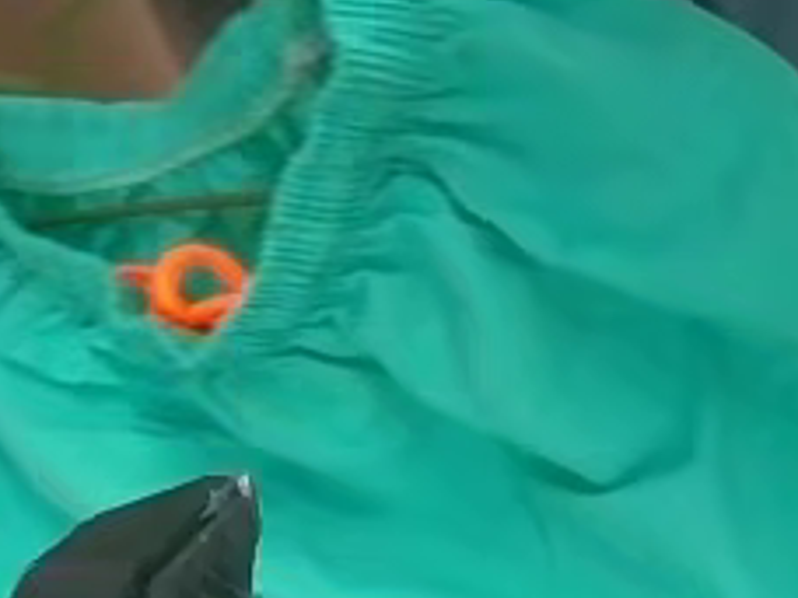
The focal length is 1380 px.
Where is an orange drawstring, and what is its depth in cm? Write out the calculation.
Location: (162, 285)
Opposite edges: (153, 313), (217, 249)
Apparent size = √((217 - 153)² + (313 - 249)²) = 91 px
True size ≈ 2.5 cm
Depth = focal length × true size / apparent size = 1380 × 2.5 / 91 = 37.9 cm
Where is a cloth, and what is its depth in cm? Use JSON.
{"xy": [607, 354], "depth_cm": 36.1}
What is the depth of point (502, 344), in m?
0.360
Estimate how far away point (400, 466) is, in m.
0.383
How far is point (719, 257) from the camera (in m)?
0.341
